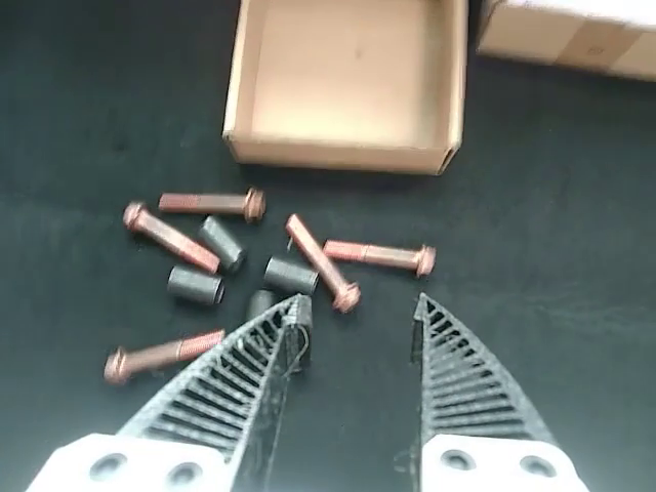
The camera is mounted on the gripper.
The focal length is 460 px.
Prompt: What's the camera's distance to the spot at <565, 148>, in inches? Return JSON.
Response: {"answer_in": 13.5}

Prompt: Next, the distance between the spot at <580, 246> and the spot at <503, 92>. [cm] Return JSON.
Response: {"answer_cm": 12.8}

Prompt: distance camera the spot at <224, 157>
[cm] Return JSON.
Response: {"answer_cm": 35.8}

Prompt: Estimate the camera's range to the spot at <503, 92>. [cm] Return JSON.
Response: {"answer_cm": 35.6}

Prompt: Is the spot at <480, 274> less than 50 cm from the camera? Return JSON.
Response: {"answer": true}

